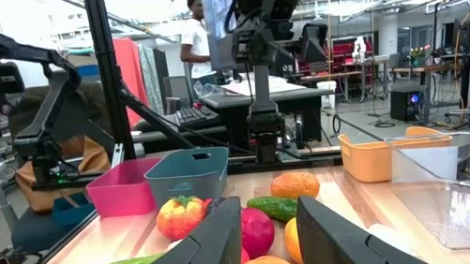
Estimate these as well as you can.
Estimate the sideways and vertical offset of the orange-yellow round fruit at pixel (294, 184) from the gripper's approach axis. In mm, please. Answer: Right by 85 millimetres, down by 177 millimetres
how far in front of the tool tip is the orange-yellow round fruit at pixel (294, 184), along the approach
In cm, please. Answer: 39.6 centimetres
